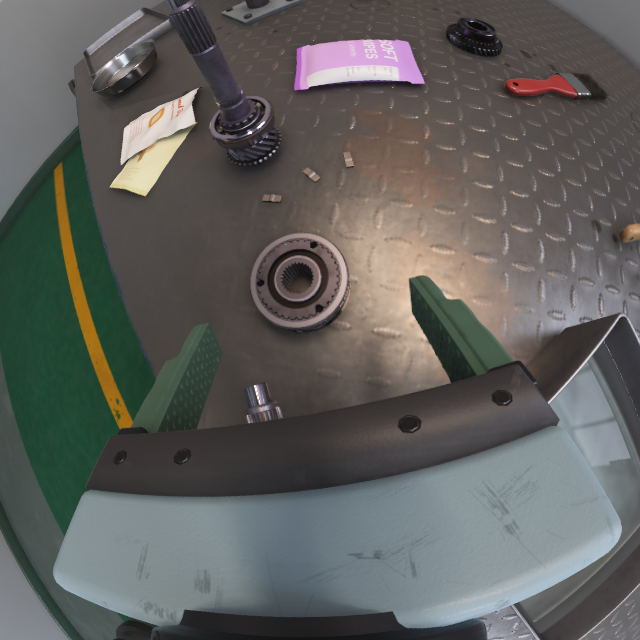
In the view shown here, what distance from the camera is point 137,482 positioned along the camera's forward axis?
0.182 ft

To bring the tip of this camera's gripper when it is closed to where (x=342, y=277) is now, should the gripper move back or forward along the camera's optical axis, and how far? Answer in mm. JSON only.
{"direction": "forward", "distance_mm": 81}

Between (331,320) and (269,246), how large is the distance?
0.259 ft

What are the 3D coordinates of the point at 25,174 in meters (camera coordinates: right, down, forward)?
(-1.891, -0.934, 1.182)

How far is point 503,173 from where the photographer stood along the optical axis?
0.836ft

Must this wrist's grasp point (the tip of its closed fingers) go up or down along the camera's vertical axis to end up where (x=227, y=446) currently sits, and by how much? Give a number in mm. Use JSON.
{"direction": "down", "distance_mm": 29}

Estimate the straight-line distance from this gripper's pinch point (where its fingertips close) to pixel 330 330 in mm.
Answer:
102

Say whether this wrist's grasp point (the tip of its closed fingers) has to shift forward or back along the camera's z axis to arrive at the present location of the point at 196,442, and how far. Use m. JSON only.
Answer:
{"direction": "back", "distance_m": 0.088}

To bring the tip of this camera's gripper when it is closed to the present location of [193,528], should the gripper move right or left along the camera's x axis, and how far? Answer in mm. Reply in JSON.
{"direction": "left", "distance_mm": 18}

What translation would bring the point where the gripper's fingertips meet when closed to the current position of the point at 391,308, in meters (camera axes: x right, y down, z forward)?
(0.064, -0.008, 0.097)

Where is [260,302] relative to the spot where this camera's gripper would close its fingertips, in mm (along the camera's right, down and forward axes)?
(-42, -12, 87)

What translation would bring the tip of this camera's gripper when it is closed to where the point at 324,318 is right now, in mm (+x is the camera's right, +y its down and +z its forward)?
(8, 0, 78)

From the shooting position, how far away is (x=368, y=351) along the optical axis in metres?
0.247

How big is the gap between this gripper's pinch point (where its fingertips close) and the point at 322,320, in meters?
0.079

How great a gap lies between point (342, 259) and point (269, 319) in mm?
73

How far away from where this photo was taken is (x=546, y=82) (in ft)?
0.828

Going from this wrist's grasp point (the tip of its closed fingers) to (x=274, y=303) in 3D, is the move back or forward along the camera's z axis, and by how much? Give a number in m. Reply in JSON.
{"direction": "forward", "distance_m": 0.085}

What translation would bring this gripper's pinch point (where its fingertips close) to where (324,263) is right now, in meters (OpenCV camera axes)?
(0.008, -0.043, 0.088)

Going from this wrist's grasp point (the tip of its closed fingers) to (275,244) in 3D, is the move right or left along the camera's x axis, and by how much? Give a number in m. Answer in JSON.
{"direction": "left", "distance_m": 0.031}

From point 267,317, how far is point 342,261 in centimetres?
7.2
